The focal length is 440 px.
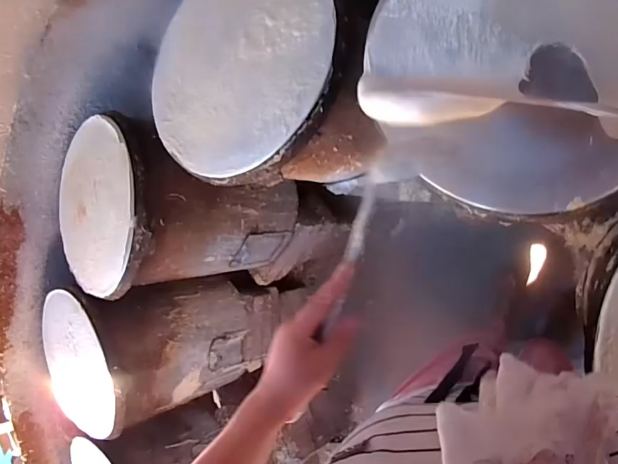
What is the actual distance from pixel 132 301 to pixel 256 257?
1.086ft

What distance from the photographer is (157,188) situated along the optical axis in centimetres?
79.0

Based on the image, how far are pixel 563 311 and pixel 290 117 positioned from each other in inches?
39.96

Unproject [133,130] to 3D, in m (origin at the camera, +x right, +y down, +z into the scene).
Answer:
(-0.350, -0.199, 0.799)

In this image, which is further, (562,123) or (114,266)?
(114,266)

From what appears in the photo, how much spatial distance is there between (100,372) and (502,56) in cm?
94.1

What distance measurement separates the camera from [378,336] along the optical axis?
143.3 cm

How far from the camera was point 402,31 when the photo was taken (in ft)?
1.581

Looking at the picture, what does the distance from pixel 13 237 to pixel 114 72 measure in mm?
504

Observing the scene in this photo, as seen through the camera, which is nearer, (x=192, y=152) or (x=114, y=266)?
(x=192, y=152)

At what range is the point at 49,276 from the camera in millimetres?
1078

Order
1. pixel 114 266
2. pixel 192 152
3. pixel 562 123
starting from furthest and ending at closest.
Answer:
1. pixel 114 266
2. pixel 192 152
3. pixel 562 123

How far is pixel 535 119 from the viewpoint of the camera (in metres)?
0.398

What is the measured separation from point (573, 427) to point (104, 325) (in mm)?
895

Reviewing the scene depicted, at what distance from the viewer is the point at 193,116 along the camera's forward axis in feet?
2.172

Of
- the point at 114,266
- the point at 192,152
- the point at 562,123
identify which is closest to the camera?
the point at 562,123

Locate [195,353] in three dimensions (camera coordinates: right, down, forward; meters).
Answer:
(-0.294, 0.305, 1.059)

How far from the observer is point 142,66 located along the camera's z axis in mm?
1010

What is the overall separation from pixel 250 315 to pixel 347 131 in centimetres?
74.0

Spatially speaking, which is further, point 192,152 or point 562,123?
point 192,152

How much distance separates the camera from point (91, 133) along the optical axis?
0.823m

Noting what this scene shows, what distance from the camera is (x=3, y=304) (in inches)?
38.70

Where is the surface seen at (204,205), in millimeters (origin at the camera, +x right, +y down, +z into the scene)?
(-216, -55, 885)
